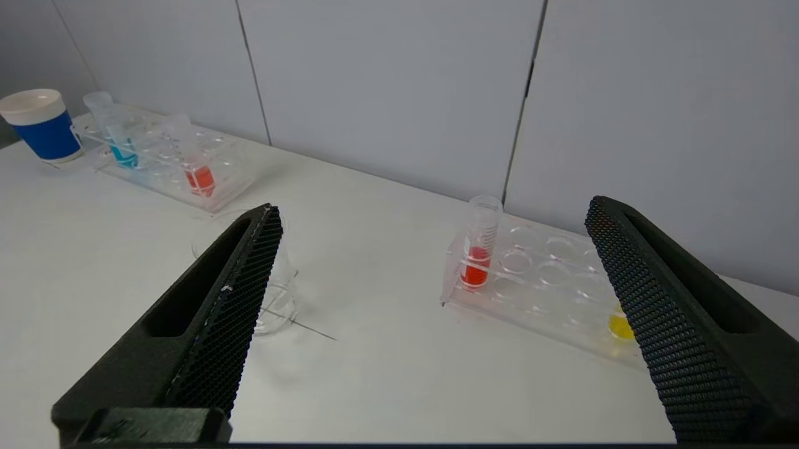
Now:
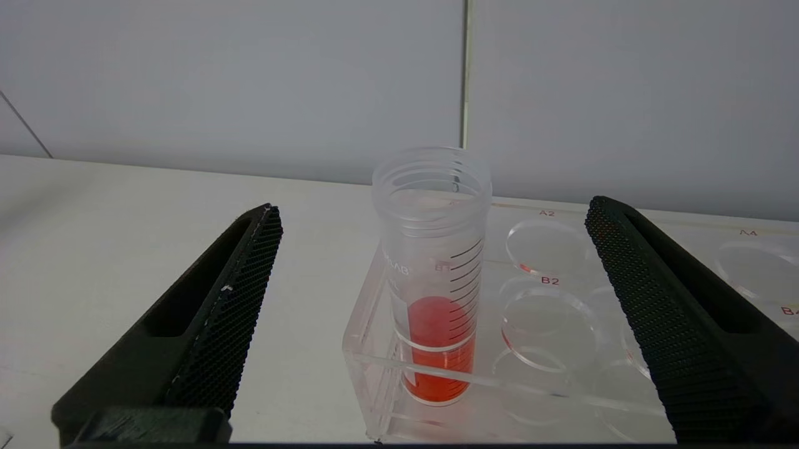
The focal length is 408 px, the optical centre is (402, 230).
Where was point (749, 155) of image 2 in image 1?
[652, 218]
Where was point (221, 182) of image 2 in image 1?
[372, 177]
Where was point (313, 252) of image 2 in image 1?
[422, 223]
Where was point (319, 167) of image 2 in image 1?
[426, 179]
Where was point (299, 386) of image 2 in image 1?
[414, 275]
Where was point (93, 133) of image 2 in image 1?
[303, 136]
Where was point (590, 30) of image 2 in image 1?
[576, 144]
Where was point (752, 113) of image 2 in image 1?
[652, 197]
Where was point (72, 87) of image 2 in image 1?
[304, 112]
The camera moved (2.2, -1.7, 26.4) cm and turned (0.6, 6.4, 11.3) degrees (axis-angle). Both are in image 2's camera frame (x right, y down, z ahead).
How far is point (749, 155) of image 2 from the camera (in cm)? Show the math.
Match in image 1: (652, 218)
Lens distortion: small
With the camera's turn undone = (652, 218) rotated by (-0.6, -6.4, -11.3) degrees = (587, 181)
Shift in x = 587 - 749 = -162 px
Pixels from centre = 587 - 402 = 185 px
Depth = (focal length · move right - pixels from centre · move ahead) / shift = (408 · 2.2 - 185 · 26.4) / (-162) = (897.6 - 4884) / (-162) = -3986.4 / (-162) = 24.6 cm
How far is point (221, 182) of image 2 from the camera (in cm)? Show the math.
Match in image 1: (372, 177)
Lens distortion: small
With the camera's turn undone = (372, 177) rotated by (-0.6, -6.4, -11.3) degrees = (316, 192)
Shift in x = 316 - 221 = 95 px
Pixels from centre = 316 - 402 = -86 px
Depth = (focal length · move right - pixels from centre · move ahead) / shift = (408 · 2.2 - (-86) · 26.4) / 95 = (897.6 - (-2270.4)) / 95 = 3168 / 95 = 33.3 cm
